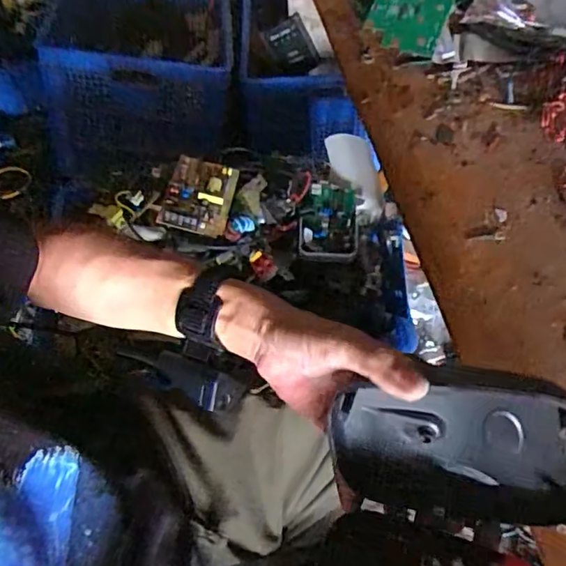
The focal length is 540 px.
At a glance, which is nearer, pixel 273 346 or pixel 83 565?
pixel 273 346

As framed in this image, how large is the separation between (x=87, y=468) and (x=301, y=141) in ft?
3.578

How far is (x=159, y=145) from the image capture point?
1.407m

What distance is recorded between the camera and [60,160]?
1.481 m

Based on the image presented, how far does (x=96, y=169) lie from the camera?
1.486 m

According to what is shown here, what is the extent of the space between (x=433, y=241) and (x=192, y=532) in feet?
1.204

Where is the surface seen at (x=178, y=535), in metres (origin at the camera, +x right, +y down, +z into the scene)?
(-0.100, 0.241, 0.519)

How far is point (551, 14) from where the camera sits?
59.9 cm

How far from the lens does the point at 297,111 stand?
4.362 ft

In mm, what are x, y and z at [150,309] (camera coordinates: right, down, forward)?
(-104, 21, 428)

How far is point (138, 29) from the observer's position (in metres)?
1.808

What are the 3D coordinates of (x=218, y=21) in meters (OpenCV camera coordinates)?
(-0.204, -0.828, 1.725)

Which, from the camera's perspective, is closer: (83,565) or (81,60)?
(83,565)

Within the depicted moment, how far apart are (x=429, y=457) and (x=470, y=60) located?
499mm

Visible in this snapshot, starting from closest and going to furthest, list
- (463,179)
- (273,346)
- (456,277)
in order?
(273,346)
(456,277)
(463,179)

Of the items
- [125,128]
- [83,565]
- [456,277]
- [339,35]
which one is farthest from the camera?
[125,128]

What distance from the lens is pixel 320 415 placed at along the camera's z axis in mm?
378

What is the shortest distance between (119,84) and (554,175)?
1.071 metres

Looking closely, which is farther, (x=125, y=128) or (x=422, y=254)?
(x=125, y=128)

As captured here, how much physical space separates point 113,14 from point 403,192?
162.7 cm

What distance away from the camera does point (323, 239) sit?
85.1 centimetres

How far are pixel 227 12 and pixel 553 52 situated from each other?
4.330ft

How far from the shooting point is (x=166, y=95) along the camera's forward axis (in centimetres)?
131.0
